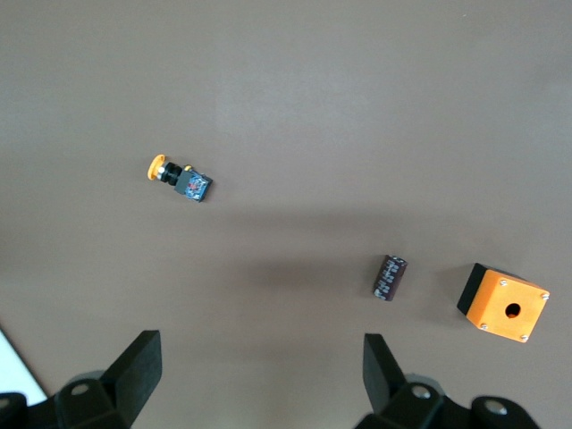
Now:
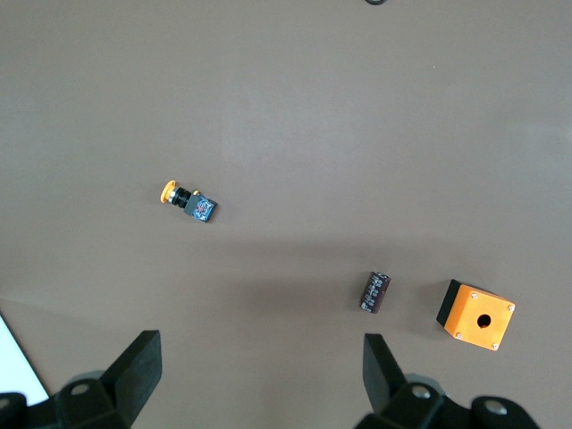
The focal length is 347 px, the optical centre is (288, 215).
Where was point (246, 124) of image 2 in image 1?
[243, 88]
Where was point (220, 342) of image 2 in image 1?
[219, 332]
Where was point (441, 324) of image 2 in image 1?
[463, 313]
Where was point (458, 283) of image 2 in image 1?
[484, 268]
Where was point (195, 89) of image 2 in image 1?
[183, 47]
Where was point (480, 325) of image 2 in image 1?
[508, 315]
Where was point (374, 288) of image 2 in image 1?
[389, 273]
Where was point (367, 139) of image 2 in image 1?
[383, 105]
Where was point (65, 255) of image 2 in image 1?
[47, 239]
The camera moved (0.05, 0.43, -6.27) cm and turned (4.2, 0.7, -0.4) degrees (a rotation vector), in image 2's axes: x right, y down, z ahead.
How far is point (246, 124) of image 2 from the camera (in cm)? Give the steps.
Same point in image 1: (243, 88)
Lens distortion: small
Without the rotation = (243, 88) rotated by (-4.2, -0.7, 0.4) degrees = (241, 116)
Disparity in y = 116 - 124 = -8 px, too small to triangulate
Depth ≈ 54.5 cm
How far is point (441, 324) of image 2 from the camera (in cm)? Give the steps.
Same point in image 1: (463, 313)
Lens distortion: small
Without the rotation = (463, 313) rotated by (-4.2, -0.7, 0.4) degrees = (461, 342)
Disparity in x = 461 - 441 = 20 px
Pixels from centre = 461 - 288 = 173 px
Depth = (focal length · move right - pixels from centre · move ahead) / disparity = (347 · 0.05 - 173 · (-6.27)) / 20 = (17.35 - (-1084.71)) / 20 = 1102.06 / 20 = 55.1 cm
